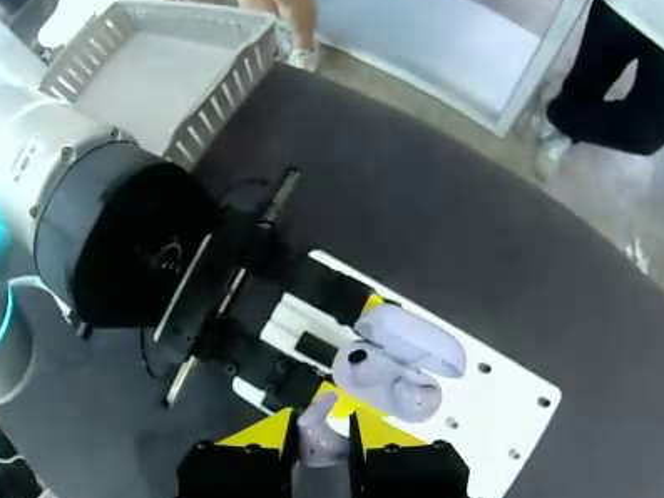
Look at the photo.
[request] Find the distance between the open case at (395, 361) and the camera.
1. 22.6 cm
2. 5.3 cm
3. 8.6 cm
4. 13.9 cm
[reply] 4
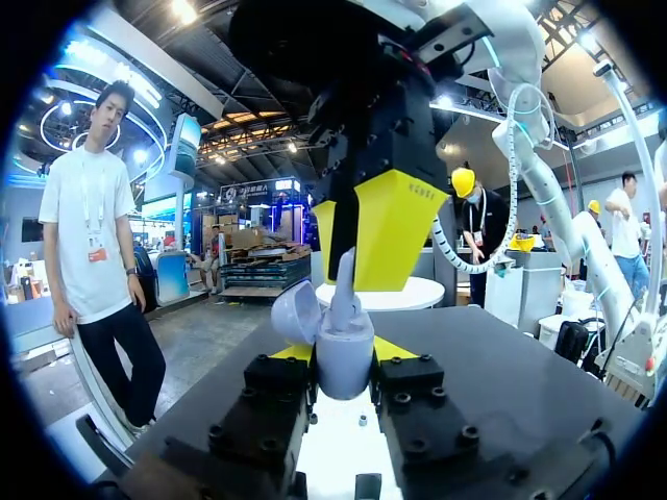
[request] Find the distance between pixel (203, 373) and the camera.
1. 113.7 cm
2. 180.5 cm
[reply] 1
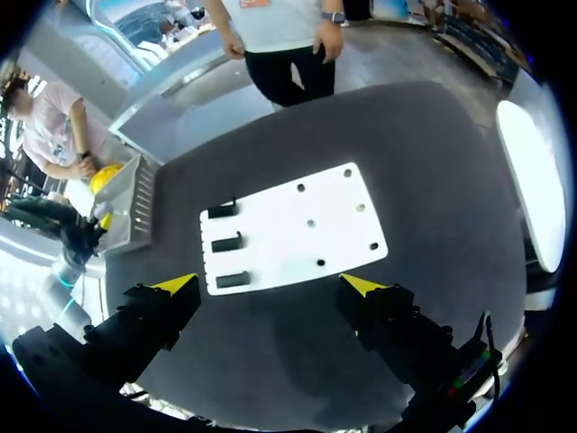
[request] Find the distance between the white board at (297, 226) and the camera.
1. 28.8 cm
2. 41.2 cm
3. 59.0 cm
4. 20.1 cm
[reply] 1
